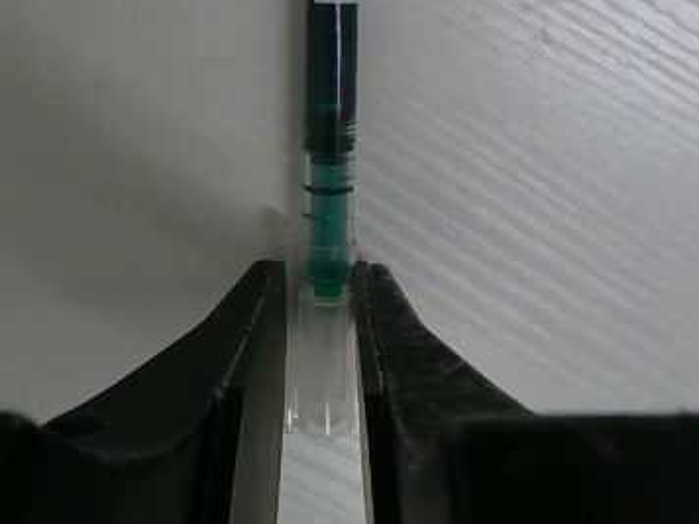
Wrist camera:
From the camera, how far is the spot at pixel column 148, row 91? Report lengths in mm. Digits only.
139
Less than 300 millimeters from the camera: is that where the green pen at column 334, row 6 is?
yes
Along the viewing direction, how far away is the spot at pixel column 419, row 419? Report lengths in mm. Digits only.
75
